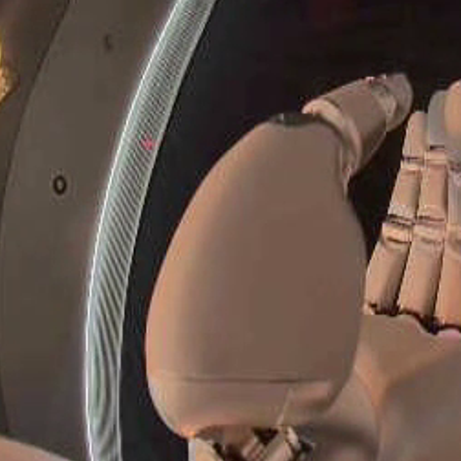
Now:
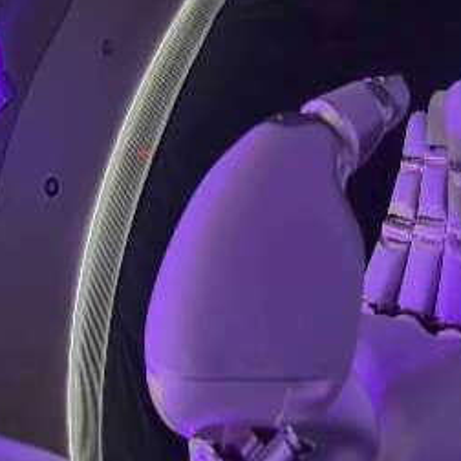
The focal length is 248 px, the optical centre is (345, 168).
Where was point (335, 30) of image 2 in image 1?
[335, 4]
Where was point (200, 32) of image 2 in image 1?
[200, 18]
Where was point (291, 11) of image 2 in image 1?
out of view
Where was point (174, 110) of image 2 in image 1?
[178, 99]
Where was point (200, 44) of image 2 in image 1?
[200, 32]
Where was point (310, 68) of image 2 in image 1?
[311, 43]
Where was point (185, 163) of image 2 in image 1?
[191, 149]
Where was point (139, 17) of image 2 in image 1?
[138, 10]
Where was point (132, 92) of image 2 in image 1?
[135, 84]
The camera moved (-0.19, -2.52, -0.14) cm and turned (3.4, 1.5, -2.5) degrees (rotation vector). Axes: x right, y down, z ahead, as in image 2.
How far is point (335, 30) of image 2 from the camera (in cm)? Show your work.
Match in image 1: (335, 4)
Lens distortion: too large to triangulate
Depth by eye ≈ 89.6 cm
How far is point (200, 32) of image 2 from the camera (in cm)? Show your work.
Match in image 1: (200, 18)
Lens distortion: too large to triangulate
Depth by eye ≈ 138.0 cm
